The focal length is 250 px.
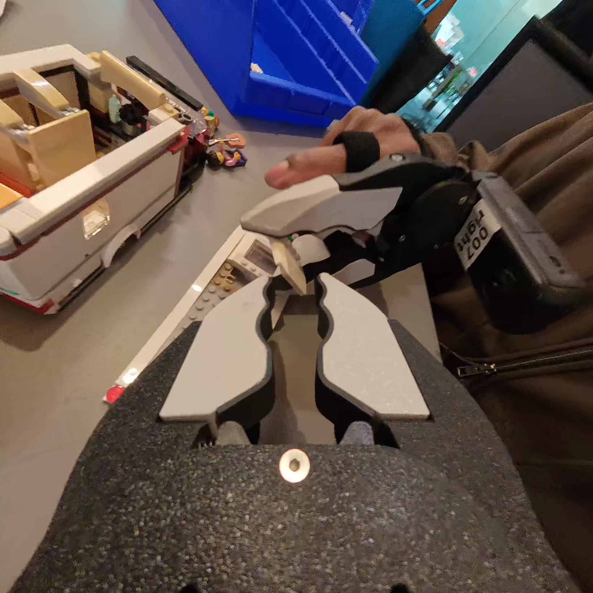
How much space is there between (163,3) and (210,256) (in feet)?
1.154

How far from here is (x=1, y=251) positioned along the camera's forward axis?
0.270 feet

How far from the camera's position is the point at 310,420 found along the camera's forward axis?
178mm

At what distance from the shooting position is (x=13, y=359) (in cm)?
11.8

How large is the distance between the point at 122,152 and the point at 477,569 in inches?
6.85

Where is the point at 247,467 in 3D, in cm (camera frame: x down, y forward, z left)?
(3.4, 4.9, 1.0)

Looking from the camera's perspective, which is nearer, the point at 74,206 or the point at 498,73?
the point at 74,206

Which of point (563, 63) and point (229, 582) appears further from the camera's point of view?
point (563, 63)

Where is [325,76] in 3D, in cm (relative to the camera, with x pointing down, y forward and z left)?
(-33.6, 38.1, -4.4)

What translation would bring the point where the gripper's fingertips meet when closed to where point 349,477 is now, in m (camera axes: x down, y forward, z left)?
(0.045, -0.096, -0.011)

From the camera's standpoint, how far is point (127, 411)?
2.49 inches

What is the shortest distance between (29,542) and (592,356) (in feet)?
1.160

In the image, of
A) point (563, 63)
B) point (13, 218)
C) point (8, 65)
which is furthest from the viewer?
point (563, 63)

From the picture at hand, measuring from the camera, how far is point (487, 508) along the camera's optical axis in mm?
47

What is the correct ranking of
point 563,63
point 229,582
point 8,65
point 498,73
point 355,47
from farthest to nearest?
point 498,73 > point 563,63 > point 355,47 > point 8,65 > point 229,582

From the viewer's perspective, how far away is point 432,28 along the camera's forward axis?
1.177 metres

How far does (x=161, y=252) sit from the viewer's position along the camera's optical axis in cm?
17.7

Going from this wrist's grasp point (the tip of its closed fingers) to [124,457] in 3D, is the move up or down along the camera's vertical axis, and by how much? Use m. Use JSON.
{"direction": "down", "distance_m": 0.045}

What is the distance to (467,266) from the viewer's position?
17.0 cm

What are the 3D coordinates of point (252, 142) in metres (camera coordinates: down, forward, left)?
(-0.179, 0.290, 0.052)

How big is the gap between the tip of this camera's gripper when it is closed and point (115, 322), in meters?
0.108

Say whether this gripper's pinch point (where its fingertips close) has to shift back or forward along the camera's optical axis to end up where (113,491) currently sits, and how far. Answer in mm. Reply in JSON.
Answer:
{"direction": "back", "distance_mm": 95}

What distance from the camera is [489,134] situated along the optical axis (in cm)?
61.3

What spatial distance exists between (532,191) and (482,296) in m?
0.209

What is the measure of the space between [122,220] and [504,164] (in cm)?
41.5

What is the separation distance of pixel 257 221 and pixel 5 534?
0.166 metres
